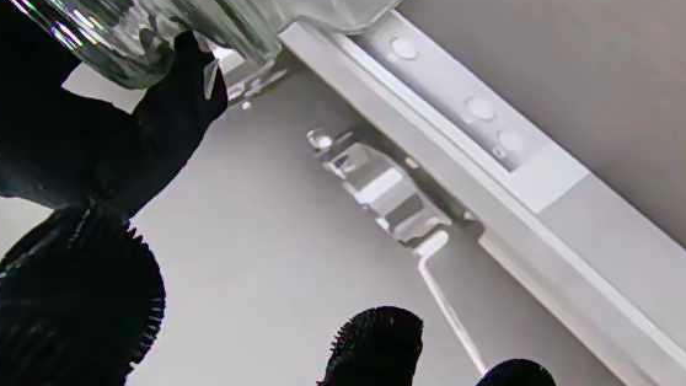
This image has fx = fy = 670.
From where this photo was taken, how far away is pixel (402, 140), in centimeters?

55.3 cm or so.

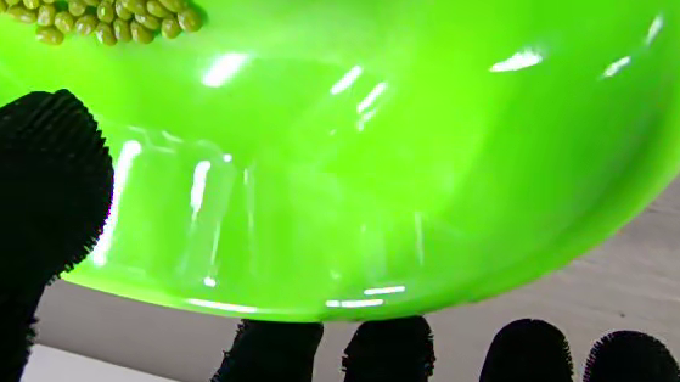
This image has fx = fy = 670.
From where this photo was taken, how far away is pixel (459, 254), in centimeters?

11.9 cm or so.

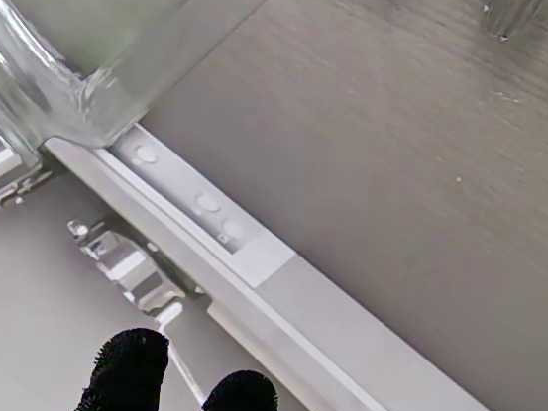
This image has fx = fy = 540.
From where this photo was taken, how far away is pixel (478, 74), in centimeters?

22.0 cm or so.

